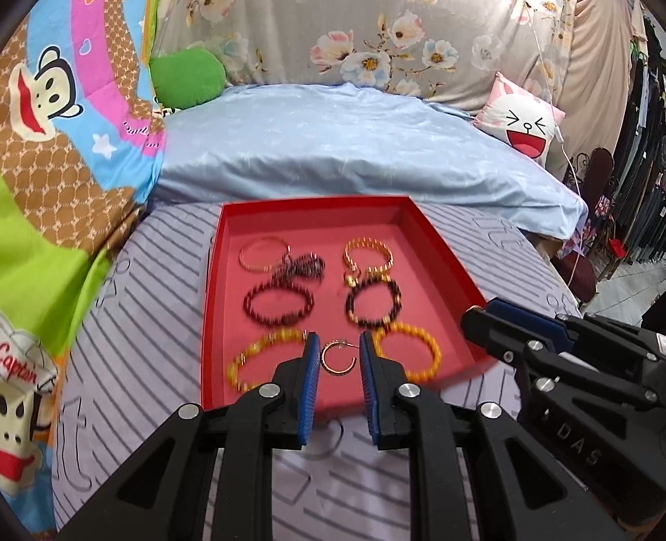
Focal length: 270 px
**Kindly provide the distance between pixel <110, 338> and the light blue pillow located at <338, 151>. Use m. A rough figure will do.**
0.47

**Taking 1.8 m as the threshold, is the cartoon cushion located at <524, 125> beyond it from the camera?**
No

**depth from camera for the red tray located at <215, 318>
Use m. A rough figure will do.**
0.21

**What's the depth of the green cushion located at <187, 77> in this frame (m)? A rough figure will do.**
0.68

